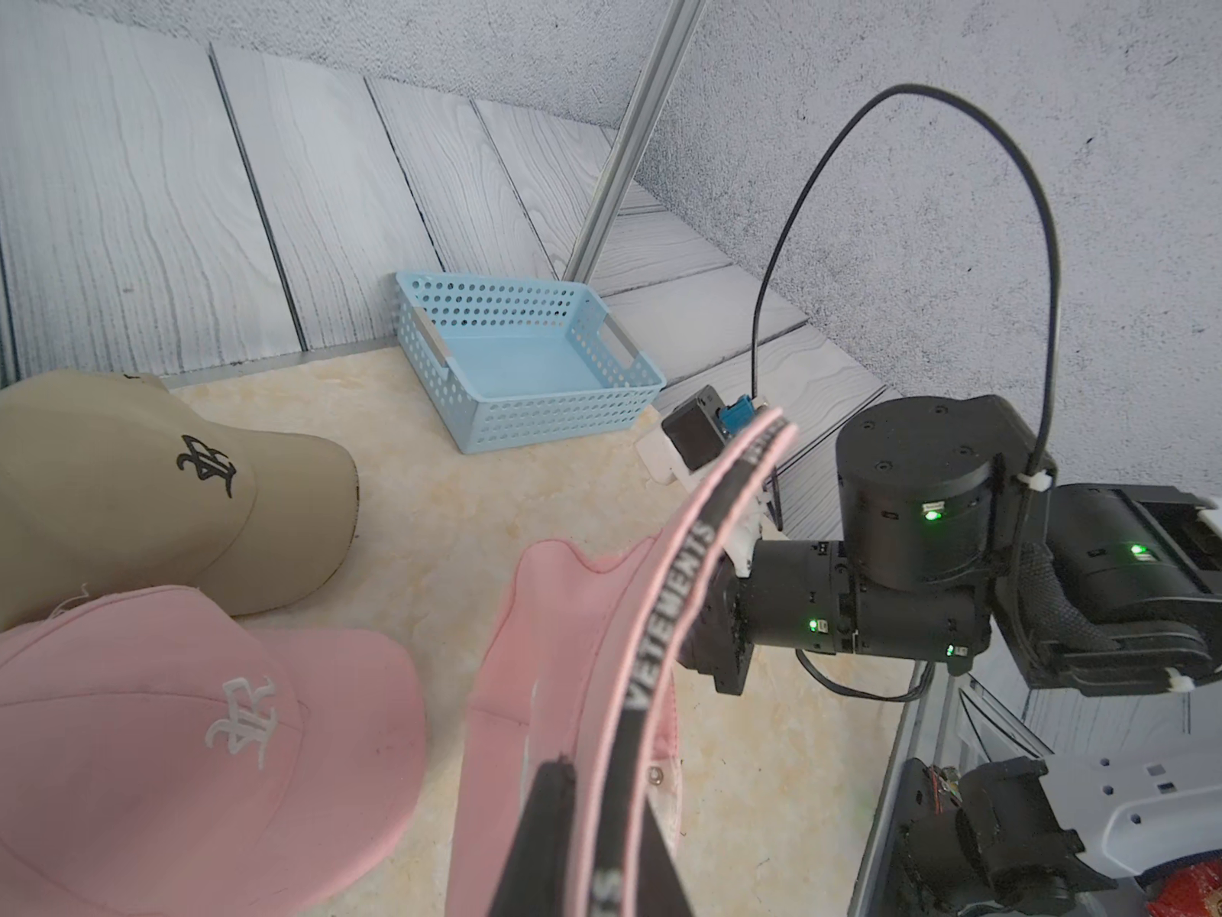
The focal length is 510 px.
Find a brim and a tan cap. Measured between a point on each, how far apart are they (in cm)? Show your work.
Brim: at (286, 552), depth ≈ 38.5 cm
Tan cap: at (103, 491), depth ≈ 30.4 cm
Gap across the image ≈ 7.7 cm
Depth gap = 38.5 - 30.4 = 8.1 cm
Straight-line distance = √(gap across the image² + depth gap²) = √(7.7² + 8.1²) = 11.2 cm
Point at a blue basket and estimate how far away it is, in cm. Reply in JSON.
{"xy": [525, 371], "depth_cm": 68.1}
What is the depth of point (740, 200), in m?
0.67
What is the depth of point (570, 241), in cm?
76.7
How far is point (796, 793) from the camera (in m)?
0.47
